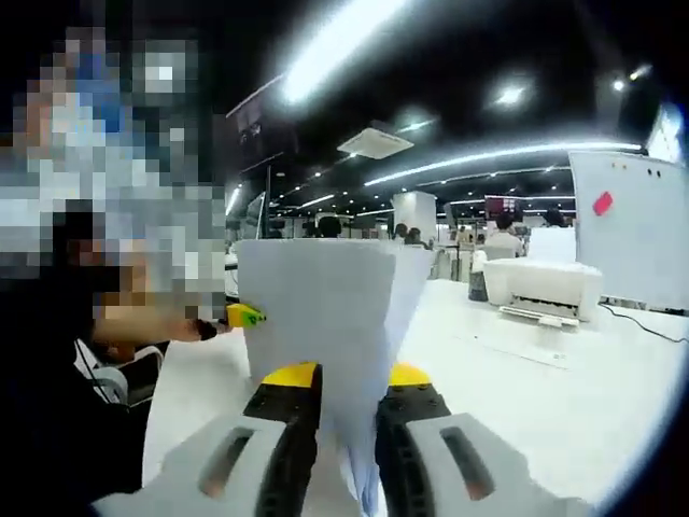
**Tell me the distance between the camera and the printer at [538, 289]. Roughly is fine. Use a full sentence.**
From the lens, the printer at [538, 289] is about 19 inches away.

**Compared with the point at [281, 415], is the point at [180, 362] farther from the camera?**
yep

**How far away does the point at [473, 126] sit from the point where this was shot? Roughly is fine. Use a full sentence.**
The point at [473, 126] has a depth from the camera of 97 inches.

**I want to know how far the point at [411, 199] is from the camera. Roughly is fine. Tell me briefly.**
The depth of the point at [411, 199] is 213 inches.

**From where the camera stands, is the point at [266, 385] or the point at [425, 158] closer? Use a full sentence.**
Looking at the point at [266, 385] and the point at [425, 158], the camera sits closer to the point at [266, 385].

